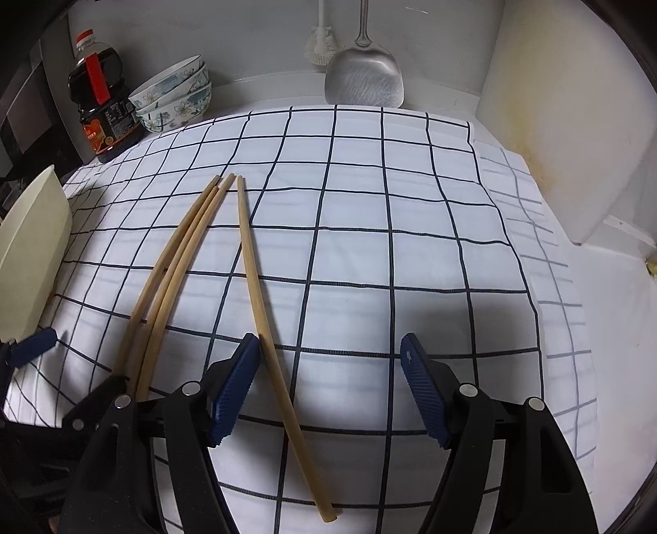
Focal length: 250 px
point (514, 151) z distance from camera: 222 mm
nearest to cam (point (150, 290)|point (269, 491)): point (269, 491)
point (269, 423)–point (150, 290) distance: 114 mm
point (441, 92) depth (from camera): 277 mm
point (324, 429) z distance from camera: 101 mm
